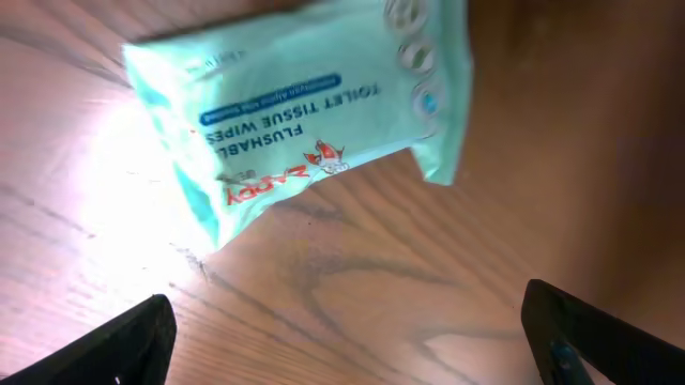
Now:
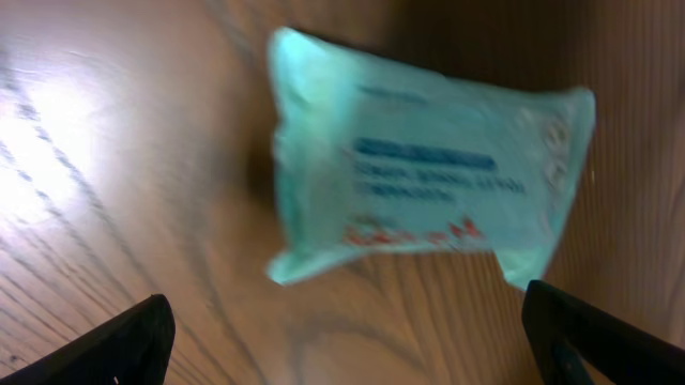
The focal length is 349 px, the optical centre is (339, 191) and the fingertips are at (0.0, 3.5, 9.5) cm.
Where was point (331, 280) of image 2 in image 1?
[303, 231]
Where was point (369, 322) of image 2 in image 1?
[362, 255]
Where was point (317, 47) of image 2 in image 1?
[148, 50]
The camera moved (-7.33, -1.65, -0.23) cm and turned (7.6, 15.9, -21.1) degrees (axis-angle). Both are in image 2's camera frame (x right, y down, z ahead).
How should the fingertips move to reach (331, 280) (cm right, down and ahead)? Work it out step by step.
In image 1: (303, 231)
Lens distortion: small
Corrected for the turn = (303, 231) rotated by (-7.6, -15.9, 21.1) degrees = (177, 247)
Disparity in x = 177 - 331 = -154 px
Pixels from centre = 177 - 339 = -162 px
Depth = (focal length * move right - pixels from centre * move ahead) / disparity = (349 * (-7.33) - (-162) * (-0.23)) / (-154) = (-2558.17 - 37.26) / (-154) = -2595.43 / (-154) = 16.9 cm
Right of the camera = (x - centre x) * depth / focal length = (331 - 339) * 16.9 / 349 = -0.4 cm
Down from the camera = (y - centre y) * depth / focal length = (280 - 191) * 16.9 / 349 = 4.3 cm
From the fingertips = (right, down, depth) - fingertips = (-0.4, 4.3, 16.9) - (0.0, 3.5, 9.5) = (-0.4, 0.8, 7.4) cm
Between the fingers? no
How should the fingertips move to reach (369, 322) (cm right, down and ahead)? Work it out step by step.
In image 1: (362, 255)
Lens distortion: small
Corrected for the turn = (362, 255) rotated by (-7.6, -15.9, 21.1) degrees = (230, 292)
Disparity in x = 230 - 369 = -139 px
Pixels from centre = 230 - 339 = -109 px
Depth = (focal length * move right - pixels from centre * move ahead) / disparity = (349 * (-7.33) - (-109) * (-0.23)) / (-139) = (-2558.17 - 25.07) / (-139) = -2583.24 / (-139) = 18.6 cm
Right of the camera = (x - centre x) * depth / focal length = (369 - 339) * 18.6 / 349 = 1.6 cm
Down from the camera = (y - centre y) * depth / focal length = (322 - 191) * 18.6 / 349 = 7.0 cm
From the fingertips = (right, down, depth) - fingertips = (1.6, 7.0, 18.6) - (0.0, 3.5, 9.5) = (1.6, 3.5, 9.1) cm
Between the fingers? no
